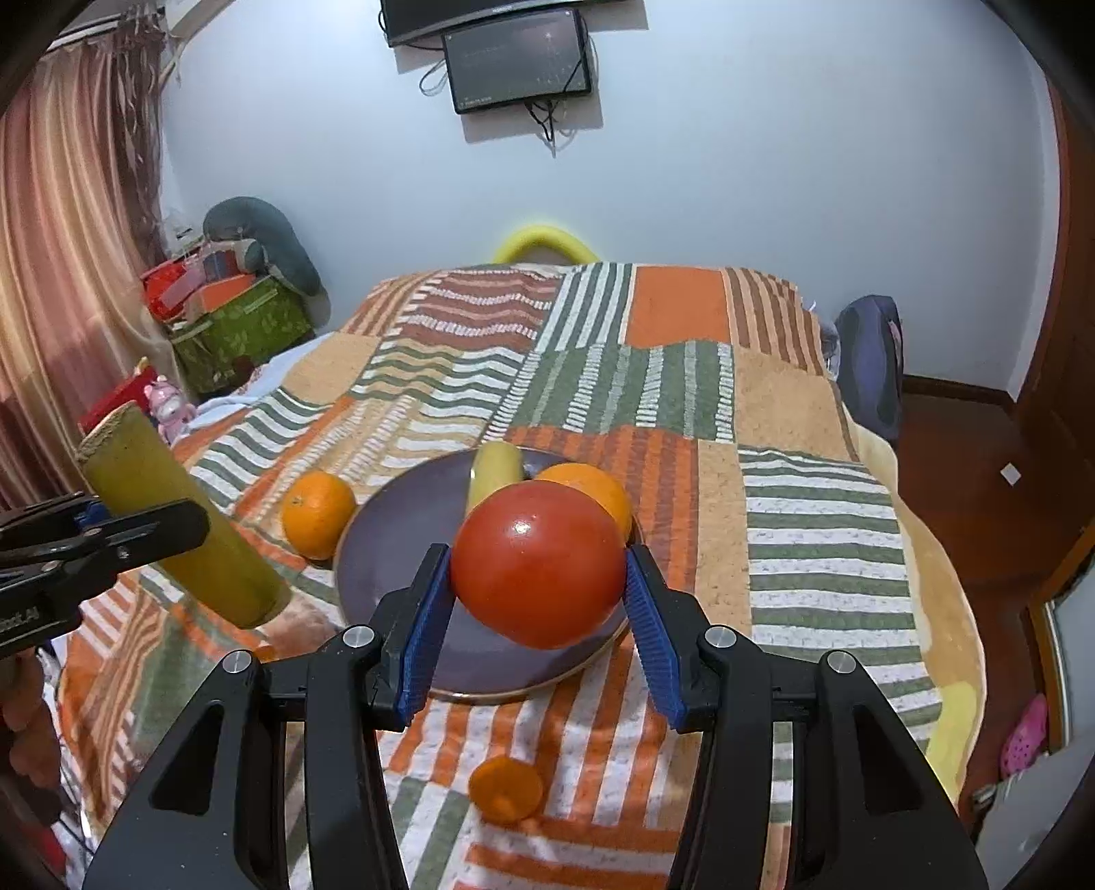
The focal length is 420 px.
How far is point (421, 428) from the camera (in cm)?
38.2
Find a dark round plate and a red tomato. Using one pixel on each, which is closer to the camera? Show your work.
Dark round plate: at (416, 511), depth ≈ 28.9 cm
Red tomato: at (538, 557), depth ≈ 9.8 cm
Comparison: 9.8 < 28.9
Closer to the camera: red tomato
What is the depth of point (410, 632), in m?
0.08
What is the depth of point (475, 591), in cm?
10.2
